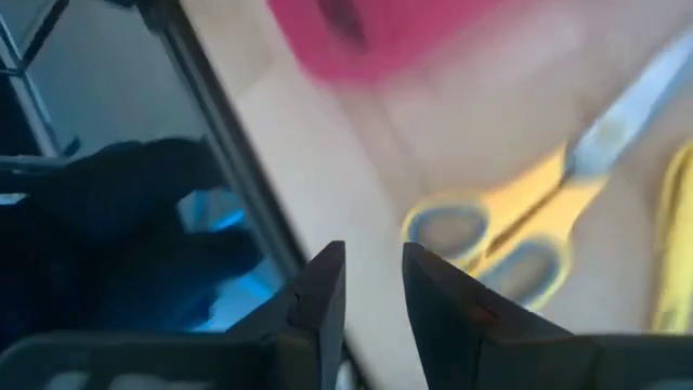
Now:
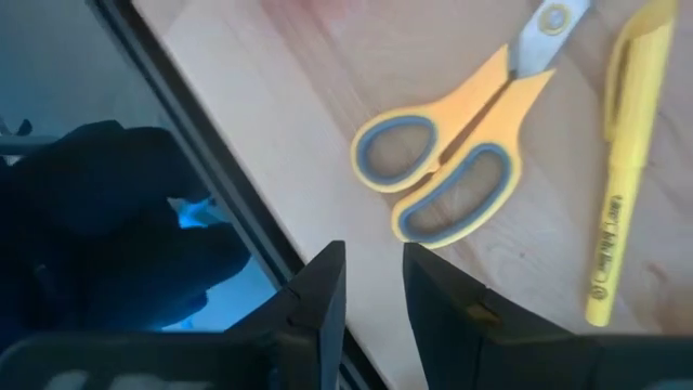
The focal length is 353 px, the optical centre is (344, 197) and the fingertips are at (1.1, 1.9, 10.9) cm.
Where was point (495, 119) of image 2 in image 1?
[547, 215]
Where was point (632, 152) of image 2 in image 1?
[687, 263]
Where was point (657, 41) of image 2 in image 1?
out of view
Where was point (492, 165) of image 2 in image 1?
[539, 262]
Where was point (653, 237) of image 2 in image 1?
out of view
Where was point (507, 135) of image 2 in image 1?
[559, 232]
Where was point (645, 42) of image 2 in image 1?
out of view
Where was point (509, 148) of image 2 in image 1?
[560, 245]
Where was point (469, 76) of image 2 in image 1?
[524, 172]
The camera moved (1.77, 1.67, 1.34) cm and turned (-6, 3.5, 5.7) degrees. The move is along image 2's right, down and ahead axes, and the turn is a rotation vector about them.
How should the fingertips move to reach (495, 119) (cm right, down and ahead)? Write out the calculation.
Match in image 1: (547, 215)
Lens distortion: small
Without the rotation = (547, 215) rotated by (6, -3.5, -5.7) degrees = (519, 159)
Shift in y = 159 − 119 = 40 px
Pixels from centre = 159 − 197 = -38 px
Depth = (focal length × move down − pixels from centre × move ahead) ÷ shift = (353 × 1.67 − (-38) × 1.34) ÷ 40 = (589.51 − (-50.92)) ÷ 40 = 640.43 ÷ 40 = 16.0 cm
Right of the camera = (x − centre x) × depth ÷ focal length = (495 − 344) × 16.0 ÷ 353 = 6.8 cm
Down from the camera = (y − centre y) × depth ÷ focal length = (119 − 197) × 16.0 ÷ 353 = -3.5 cm
From the fingertips = (right, down, depth) − fingertips = (6.8, -3.5, 16.0) − (1.1, 1.9, 10.9) = (5.7, -5.4, 5.1) cm
Is that point where the fingertips would close? no
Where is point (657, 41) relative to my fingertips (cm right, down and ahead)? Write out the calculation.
Match in image 1: out of view, so can't triangulate
Estimated depth ≈ 12.5 cm
Right of the camera = (x − centre x) × depth ÷ focal length = (657 − 344) × 12.5 ÷ 353 = 11.1 cm
Down from the camera = (y − centre y) × depth ÷ focal length = (41 − 197) × 12.5 ÷ 353 = -5.5 cm
From the fingertips = (right, down, depth) − fingertips = (11.1, -5.5, 12.5) − (1.1, 1.9, 10.9) = (10.0, -7.4, 1.6) cm
Is that point where the fingertips would close? no
